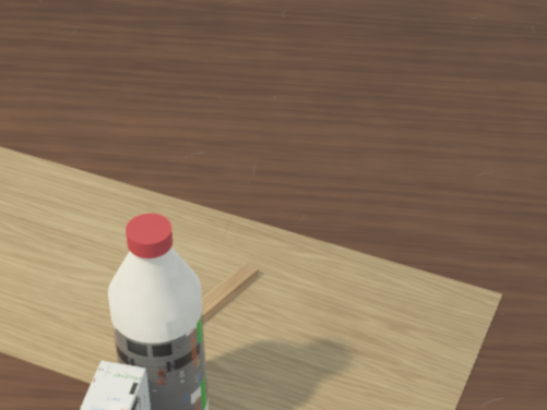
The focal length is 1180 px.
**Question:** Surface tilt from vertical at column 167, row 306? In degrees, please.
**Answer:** 26 degrees

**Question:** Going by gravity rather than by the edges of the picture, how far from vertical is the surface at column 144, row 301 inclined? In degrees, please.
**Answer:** 26 degrees

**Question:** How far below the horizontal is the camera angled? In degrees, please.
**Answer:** 41 degrees

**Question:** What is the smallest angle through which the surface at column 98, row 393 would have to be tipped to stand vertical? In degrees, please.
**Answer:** 90 degrees

